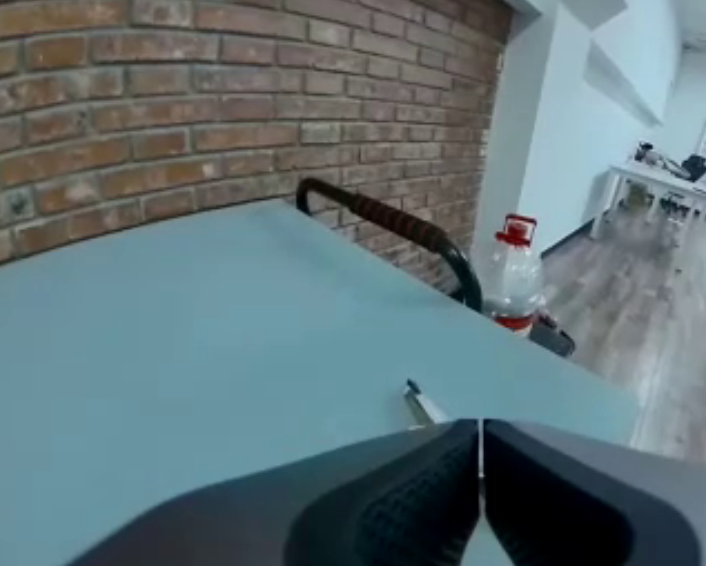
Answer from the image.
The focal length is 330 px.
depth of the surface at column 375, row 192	38.5 inches
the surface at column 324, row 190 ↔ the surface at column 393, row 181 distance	16.6 inches
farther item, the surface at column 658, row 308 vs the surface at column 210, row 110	The surface at column 658, row 308
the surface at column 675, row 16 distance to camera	78.9 inches
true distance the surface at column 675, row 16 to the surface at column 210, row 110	198.2 inches
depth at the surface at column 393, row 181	39.6 inches
